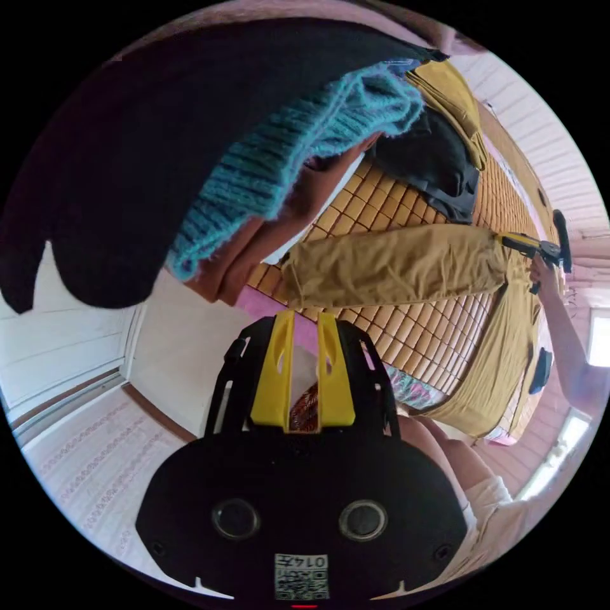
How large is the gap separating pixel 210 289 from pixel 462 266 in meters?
0.389

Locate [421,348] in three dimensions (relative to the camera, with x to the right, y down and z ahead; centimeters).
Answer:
(19.0, 6.2, 25.9)

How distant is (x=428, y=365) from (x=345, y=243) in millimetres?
250

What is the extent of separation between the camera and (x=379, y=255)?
0.243 m

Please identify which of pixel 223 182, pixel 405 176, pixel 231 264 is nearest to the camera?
pixel 223 182

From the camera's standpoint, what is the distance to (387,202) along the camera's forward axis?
23.9 centimetres

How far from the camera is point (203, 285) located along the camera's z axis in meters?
0.104

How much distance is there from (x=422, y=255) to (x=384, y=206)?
0.099 meters

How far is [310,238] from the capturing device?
0.772 feet

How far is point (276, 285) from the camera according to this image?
237 millimetres

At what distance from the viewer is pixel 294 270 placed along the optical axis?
0.775ft

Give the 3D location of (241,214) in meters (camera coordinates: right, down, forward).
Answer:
(-0.038, -0.054, 0.088)

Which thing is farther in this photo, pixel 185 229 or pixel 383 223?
pixel 383 223

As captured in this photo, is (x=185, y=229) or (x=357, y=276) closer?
(x=185, y=229)

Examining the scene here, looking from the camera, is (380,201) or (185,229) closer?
(185,229)

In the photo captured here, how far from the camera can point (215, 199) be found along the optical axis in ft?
0.257

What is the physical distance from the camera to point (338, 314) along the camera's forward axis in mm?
250

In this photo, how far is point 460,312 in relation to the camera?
0.262 meters

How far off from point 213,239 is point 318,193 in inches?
2.90

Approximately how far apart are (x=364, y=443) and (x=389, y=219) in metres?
0.290

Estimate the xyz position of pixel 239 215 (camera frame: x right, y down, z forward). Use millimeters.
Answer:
(-38, -54, 88)

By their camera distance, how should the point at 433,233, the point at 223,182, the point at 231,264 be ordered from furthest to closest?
the point at 433,233 > the point at 231,264 > the point at 223,182

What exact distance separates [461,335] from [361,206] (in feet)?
0.982
